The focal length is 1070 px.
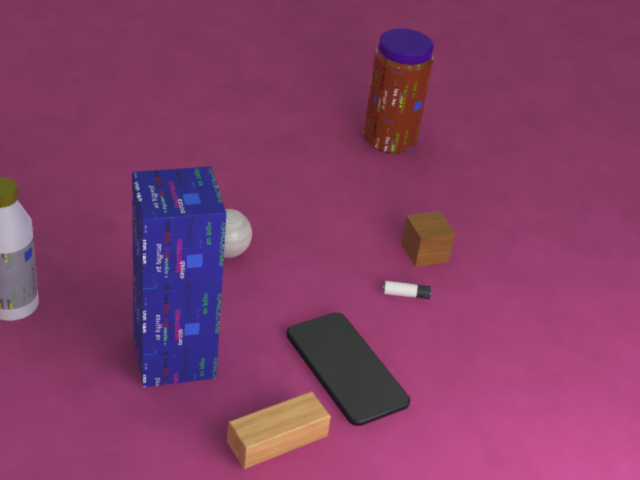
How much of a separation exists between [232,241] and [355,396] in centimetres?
22.9

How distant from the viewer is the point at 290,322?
3.640 ft

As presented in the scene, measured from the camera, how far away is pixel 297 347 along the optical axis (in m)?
1.073

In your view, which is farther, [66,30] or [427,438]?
[66,30]

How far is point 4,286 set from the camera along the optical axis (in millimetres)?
1041

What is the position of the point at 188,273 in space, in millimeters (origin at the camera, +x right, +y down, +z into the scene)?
(-116, 30, 941)

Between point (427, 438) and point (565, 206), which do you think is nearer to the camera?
point (427, 438)

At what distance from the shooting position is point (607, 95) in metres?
1.543

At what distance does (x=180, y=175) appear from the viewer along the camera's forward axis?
94.2cm

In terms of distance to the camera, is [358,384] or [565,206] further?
[565,206]

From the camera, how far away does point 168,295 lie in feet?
3.120

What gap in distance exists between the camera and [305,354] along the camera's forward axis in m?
1.064

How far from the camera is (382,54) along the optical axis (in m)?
1.295

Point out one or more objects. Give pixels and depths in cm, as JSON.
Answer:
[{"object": "battery", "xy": [407, 290], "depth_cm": 115.0}, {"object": "cube", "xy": [427, 238], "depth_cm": 117.7}]

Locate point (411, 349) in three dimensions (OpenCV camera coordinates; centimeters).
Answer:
(9.4, 11.3, 109.7)

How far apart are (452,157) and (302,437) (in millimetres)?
529

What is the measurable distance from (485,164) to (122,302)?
521 millimetres

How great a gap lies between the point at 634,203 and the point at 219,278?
2.051 ft
